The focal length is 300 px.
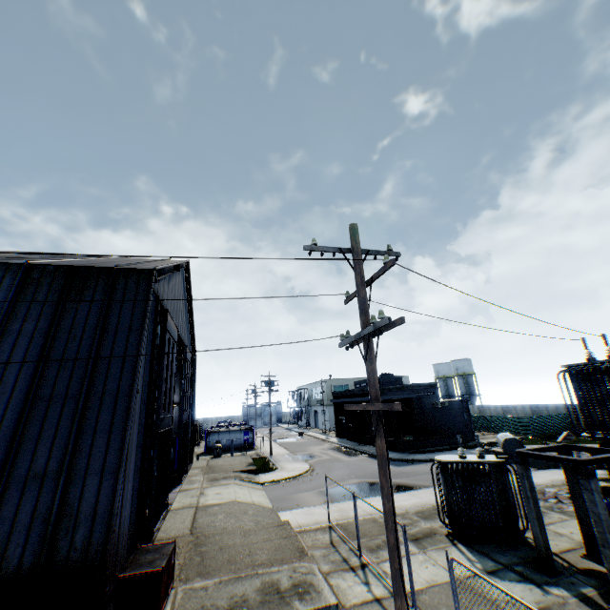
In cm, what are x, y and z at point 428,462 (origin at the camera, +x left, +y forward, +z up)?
(-1135, 2805, -1451)

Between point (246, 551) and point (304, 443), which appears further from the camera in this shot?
point (304, 443)

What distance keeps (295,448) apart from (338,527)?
29.3m

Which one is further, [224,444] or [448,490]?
[224,444]

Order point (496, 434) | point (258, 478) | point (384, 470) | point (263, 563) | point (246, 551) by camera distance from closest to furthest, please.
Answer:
1. point (384, 470)
2. point (263, 563)
3. point (246, 551)
4. point (258, 478)
5. point (496, 434)

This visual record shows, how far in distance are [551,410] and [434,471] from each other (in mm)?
28051

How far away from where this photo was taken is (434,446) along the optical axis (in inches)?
1362

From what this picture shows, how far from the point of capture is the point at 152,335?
45.3 ft

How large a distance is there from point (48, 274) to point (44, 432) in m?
5.79

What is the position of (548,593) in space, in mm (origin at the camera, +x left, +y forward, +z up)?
(-7180, 8992, -8500)

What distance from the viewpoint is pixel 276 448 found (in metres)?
42.0

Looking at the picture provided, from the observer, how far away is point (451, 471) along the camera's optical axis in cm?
1308

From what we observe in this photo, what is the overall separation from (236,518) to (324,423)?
44854 mm

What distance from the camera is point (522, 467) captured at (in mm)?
10828

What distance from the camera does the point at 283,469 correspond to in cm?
2834

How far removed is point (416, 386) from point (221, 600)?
108 ft

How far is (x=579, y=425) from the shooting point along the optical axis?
39.2 ft

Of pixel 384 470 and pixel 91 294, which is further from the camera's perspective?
pixel 91 294

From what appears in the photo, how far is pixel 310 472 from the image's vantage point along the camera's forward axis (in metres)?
27.4

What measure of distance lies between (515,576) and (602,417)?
6.64 meters

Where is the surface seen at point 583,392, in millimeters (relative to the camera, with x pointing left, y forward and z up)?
(-11233, 12289, -3514)

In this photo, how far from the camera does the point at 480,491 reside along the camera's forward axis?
12453mm

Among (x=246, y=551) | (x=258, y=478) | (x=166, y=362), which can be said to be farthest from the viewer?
(x=258, y=478)
